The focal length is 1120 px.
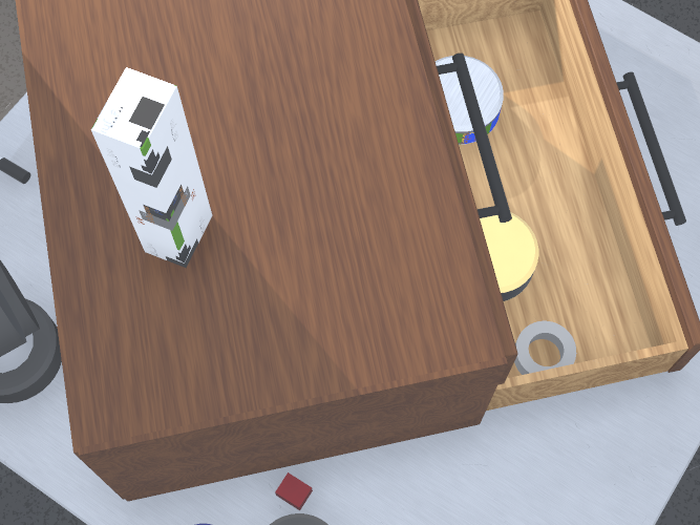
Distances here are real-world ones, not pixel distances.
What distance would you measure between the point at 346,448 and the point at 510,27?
0.472 meters

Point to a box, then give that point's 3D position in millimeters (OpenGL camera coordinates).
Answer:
(154, 165), at (-123, 61, -710)

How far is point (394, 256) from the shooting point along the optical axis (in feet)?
2.839

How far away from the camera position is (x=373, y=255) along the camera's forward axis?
0.866 m

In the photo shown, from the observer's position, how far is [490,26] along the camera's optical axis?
1.157m

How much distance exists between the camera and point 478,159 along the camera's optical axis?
43.34 inches

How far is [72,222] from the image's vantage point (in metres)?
0.876

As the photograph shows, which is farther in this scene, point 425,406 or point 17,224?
point 17,224

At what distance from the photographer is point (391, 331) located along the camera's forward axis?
843 millimetres

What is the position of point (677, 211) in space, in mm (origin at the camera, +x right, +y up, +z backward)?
(302, 47, -1030)

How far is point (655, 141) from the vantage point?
105.7cm

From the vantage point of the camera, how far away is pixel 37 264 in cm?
106.8

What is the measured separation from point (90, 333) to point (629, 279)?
504mm

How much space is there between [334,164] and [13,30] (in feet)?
4.003

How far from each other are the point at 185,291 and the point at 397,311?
0.161 m

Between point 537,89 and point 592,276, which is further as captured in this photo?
point 537,89

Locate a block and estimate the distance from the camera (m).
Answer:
[294, 491], 0.972 m

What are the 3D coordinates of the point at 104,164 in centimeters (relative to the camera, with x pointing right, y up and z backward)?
(-19.4, 7.8, -89.4)

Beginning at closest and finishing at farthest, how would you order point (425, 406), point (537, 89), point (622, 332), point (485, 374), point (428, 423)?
point (485, 374)
point (425, 406)
point (428, 423)
point (622, 332)
point (537, 89)

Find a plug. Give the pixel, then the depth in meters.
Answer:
(11,168), 1.091 meters
